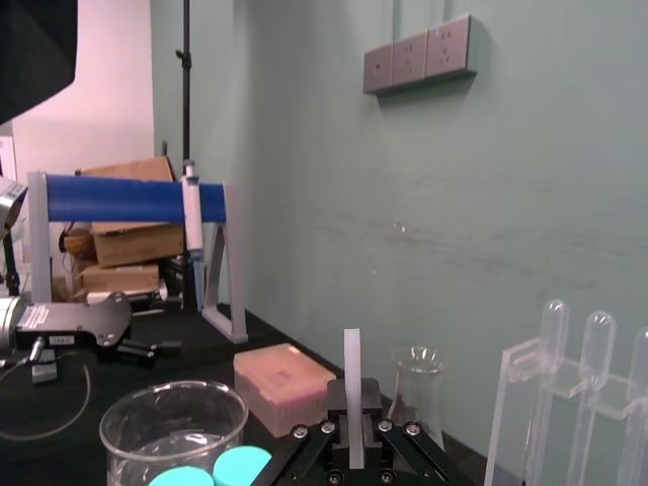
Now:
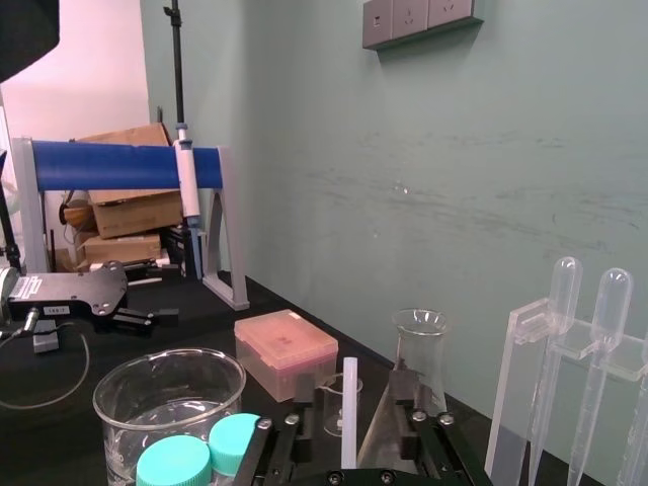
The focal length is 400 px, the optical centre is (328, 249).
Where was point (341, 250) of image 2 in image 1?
[339, 285]
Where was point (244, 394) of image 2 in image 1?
[245, 428]
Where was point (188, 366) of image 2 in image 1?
[192, 398]
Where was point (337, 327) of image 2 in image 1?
[335, 362]
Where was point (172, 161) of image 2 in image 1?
[178, 196]
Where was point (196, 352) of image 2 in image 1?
[200, 385]
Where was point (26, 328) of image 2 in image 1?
[32, 358]
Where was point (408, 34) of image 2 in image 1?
[407, 83]
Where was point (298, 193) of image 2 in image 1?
[297, 228]
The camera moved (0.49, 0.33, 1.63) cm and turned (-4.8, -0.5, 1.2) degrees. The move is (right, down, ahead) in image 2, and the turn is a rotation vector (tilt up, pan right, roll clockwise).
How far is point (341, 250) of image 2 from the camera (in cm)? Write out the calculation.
Same point in image 1: (339, 285)
Lens distortion: small
Corrected for the turn = (339, 285) rotated by (4.8, 0.5, -1.2) degrees = (343, 251)
Shift in x = 343 - 341 = 2 px, too small to triangulate
Estimated depth ≈ 103.5 cm
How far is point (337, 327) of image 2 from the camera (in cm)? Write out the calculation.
Same point in image 1: (335, 362)
Lens distortion: small
Corrected for the turn = (335, 362) rotated by (4.8, 0.5, -1.2) degrees = (340, 326)
Shift in x = 340 - 337 = 3 px, too small to triangulate
Estimated depth ≈ 109.3 cm
